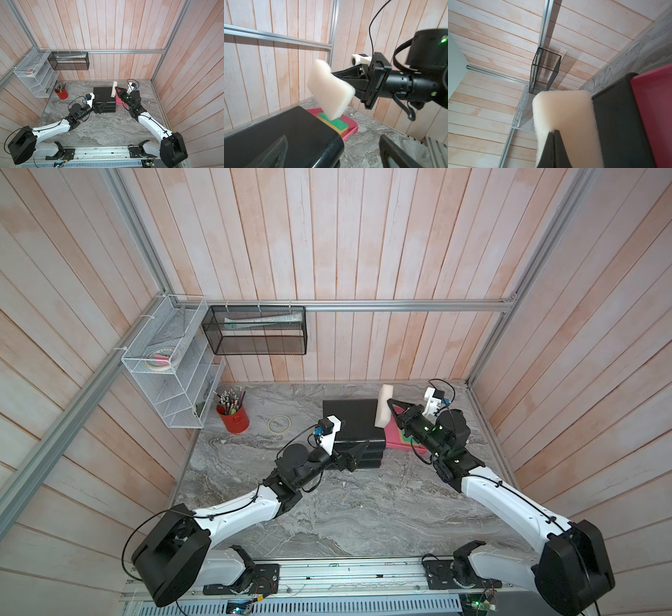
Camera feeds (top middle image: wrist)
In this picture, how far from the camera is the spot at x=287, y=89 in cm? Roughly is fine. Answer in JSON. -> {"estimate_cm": 58}
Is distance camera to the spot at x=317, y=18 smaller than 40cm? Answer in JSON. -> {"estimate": false}
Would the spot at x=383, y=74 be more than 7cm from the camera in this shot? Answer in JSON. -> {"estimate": true}
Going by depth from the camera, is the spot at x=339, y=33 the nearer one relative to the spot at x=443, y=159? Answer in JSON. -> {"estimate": false}
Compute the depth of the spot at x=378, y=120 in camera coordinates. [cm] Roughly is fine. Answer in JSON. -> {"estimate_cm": 67}
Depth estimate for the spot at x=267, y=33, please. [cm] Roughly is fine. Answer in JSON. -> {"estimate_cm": 39}
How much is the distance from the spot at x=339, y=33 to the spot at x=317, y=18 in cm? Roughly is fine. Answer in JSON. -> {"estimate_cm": 19}
